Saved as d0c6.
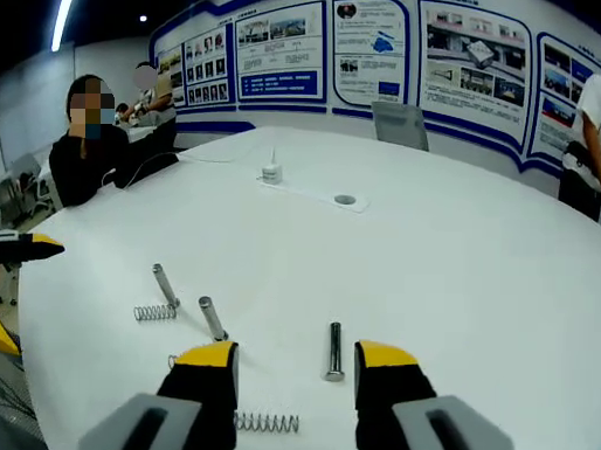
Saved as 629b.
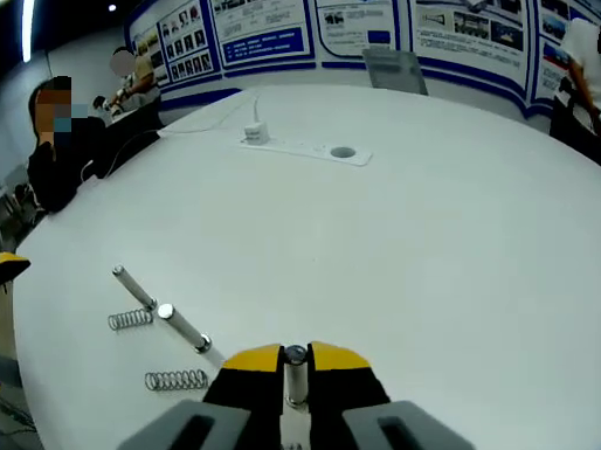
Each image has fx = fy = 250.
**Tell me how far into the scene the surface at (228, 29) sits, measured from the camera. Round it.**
194 centimeters.

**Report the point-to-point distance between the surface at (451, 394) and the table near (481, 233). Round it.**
18 centimeters.

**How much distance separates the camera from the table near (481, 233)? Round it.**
22 centimeters.

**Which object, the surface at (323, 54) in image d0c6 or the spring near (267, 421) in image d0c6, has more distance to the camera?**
The surface at (323, 54) in image d0c6.

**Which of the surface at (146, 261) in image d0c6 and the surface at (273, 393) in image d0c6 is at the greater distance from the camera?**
The surface at (146, 261) in image d0c6.

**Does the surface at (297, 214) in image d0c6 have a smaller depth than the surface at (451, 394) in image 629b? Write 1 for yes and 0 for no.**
0

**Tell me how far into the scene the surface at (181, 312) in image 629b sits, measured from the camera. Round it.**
19 centimeters.

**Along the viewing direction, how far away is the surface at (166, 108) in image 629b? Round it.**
334 centimeters.

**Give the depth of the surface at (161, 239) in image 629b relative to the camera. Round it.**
27 centimeters.

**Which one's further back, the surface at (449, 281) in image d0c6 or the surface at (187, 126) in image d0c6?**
The surface at (187, 126) in image d0c6.

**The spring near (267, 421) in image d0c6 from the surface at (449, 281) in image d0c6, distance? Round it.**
27 centimeters.

